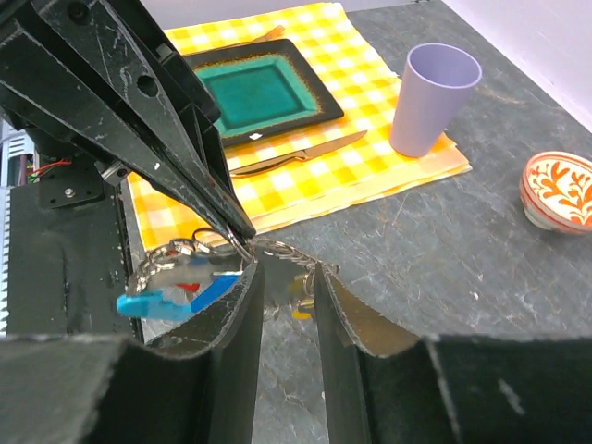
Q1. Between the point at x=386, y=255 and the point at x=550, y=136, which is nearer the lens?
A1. point at x=386, y=255

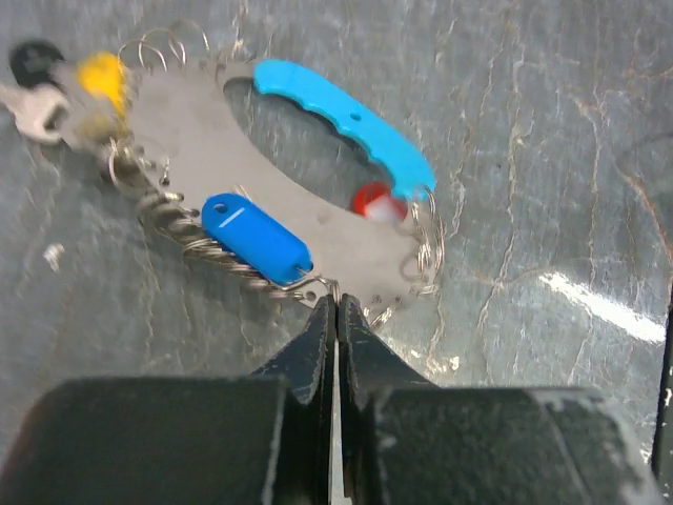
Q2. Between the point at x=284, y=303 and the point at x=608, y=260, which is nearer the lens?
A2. point at x=284, y=303

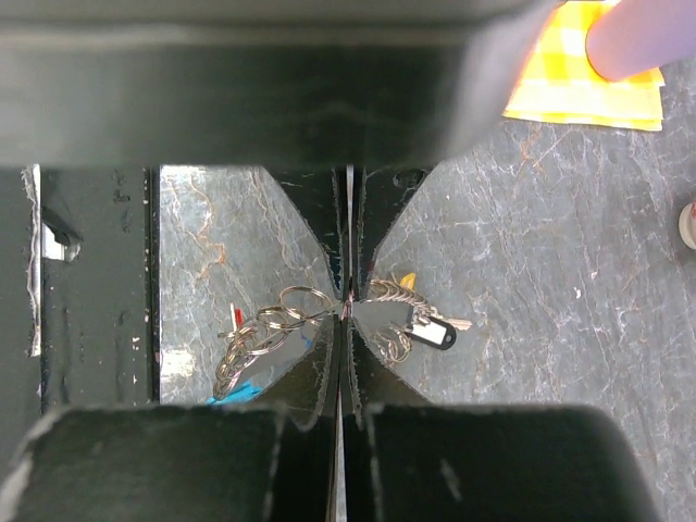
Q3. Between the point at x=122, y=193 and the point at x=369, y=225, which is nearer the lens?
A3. point at x=369, y=225

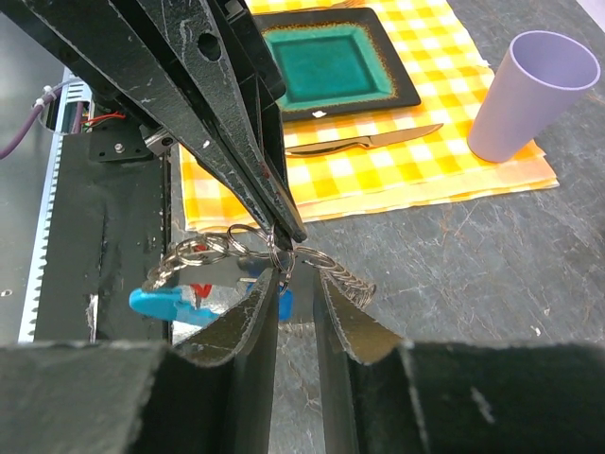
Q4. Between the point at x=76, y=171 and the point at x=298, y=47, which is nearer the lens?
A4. point at x=76, y=171

